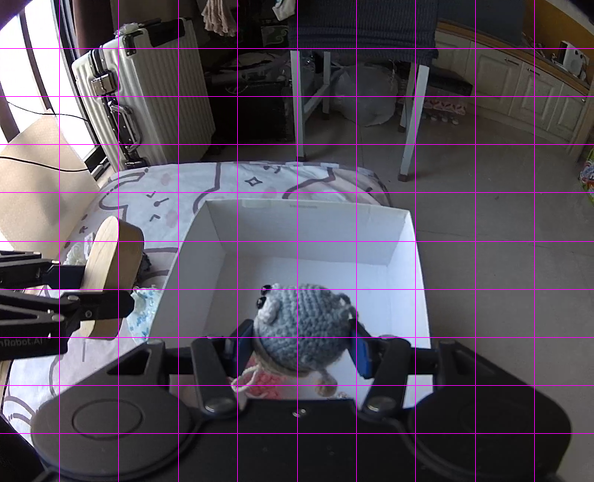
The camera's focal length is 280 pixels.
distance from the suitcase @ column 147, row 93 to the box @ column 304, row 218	517 mm.
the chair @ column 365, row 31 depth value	477 mm.
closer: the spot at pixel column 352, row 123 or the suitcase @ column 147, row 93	The suitcase @ column 147, row 93.
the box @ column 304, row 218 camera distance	353 mm.
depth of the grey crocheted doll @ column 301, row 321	115 mm.
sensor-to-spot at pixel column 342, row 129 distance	1019 mm.
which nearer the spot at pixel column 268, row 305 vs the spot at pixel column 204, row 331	The spot at pixel column 268, row 305.
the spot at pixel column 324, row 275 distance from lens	404 mm.
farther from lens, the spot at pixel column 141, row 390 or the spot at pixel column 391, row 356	The spot at pixel column 391, row 356.
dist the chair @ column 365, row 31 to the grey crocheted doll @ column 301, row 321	683 mm.
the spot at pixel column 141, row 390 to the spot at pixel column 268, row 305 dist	70 mm.
